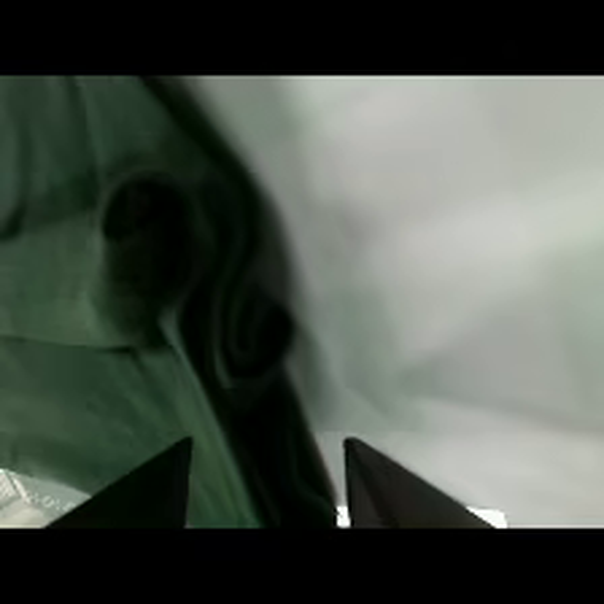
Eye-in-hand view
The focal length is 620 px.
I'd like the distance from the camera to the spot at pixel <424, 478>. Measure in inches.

7.4 in, roughly.

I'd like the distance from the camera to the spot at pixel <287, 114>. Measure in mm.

163 mm from the camera.

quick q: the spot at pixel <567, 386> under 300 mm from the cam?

Yes

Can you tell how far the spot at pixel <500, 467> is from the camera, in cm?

That's 16.5 cm.

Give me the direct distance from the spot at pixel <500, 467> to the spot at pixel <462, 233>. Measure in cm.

6.5 cm

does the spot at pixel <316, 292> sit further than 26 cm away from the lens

No

